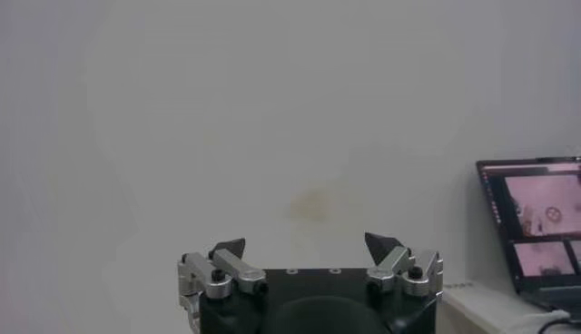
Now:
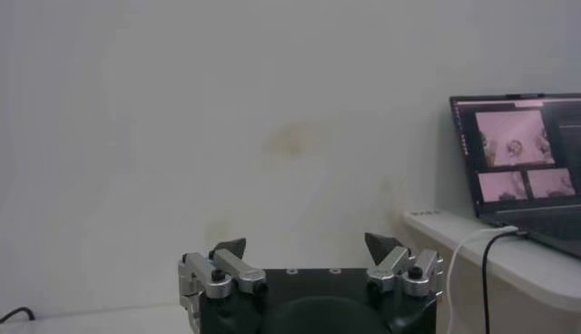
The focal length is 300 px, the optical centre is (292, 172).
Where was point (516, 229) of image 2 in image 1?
[567, 315]
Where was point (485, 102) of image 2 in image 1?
[514, 166]
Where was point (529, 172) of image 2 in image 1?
[573, 243]
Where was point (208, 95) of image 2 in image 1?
[232, 162]
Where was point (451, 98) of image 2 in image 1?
[478, 163]
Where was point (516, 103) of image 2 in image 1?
[548, 166]
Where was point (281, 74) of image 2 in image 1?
[304, 141]
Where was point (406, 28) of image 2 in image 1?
[426, 95]
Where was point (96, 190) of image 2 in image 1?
[119, 254]
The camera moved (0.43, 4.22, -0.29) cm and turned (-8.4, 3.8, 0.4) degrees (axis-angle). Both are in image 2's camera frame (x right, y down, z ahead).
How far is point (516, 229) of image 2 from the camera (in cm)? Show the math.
In image 1: (567, 315)
Lens distortion: small
With the camera's turn undone = (567, 315) rotated by (8.4, -3.8, -0.4) degrees = (520, 257)
Shift in y = 257 - 229 = 28 px
Pixels from centre = 257 - 172 = 85 px
Depth = (focal length × move down - pixels from centre × move ahead) / shift = (300 × 4.22 - 85 × (-0.29)) / 28 = (1266 - (-24.65)) / 28 = 1290.65 / 28 = 46.1 cm
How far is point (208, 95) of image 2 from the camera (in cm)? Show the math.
In image 1: (232, 162)
Lens distortion: small
With the camera's turn undone = (232, 162) rotated by (8.4, -3.8, -0.4) degrees = (210, 117)
Shift in y = 117 - 95 = 22 px
Pixels from centre = 117 - 172 = -55 px
Depth = (focal length × move down - pixels from centre × move ahead) / shift = (300 × 4.22 - (-55) × (-0.29)) / 22 = (1266 - 15.95) / 22 = 1250.05 / 22 = 56.8 cm
